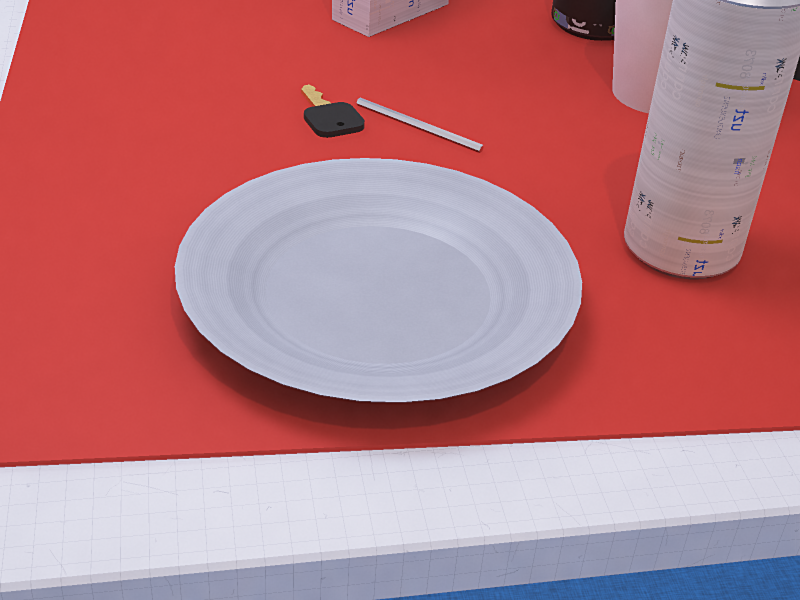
Question: Determine whether the plate @ (378, 280) or the key @ (330, 115) is closer to the camera.
1. the key
2. the plate
Answer: 2

Question: depth from camera for the surface at (569, 468)
1. 43.4 centimeters
2. 8.4 centimeters
3. 25.1 centimeters
4. 14.5 centimeters
Answer: 1

Question: Work out whether the surface at (191, 44) or the surface at (767, 162) is the more distant one.
1. the surface at (191, 44)
2. the surface at (767, 162)
Answer: 1

Question: Would you say the surface at (550, 8) lies more than 50 centimeters from where the camera is?
1. No
2. Yes
Answer: 2

